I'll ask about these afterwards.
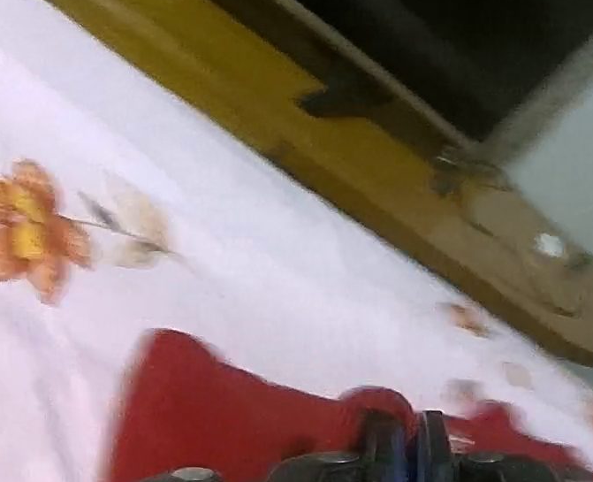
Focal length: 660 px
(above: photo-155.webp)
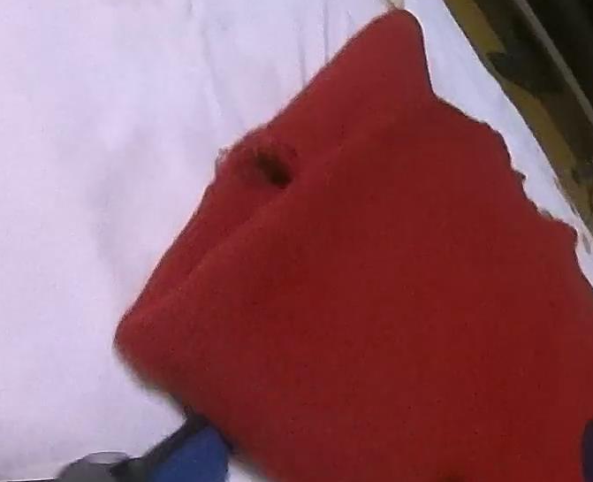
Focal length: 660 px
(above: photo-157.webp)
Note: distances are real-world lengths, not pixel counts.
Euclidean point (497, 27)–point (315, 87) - 0.718 m
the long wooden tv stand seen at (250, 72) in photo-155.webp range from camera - 0.644 m
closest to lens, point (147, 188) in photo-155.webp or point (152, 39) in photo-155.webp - point (147, 188) in photo-155.webp
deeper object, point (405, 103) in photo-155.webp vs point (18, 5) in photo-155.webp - point (405, 103) in photo-155.webp
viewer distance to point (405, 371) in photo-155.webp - 0.255 m
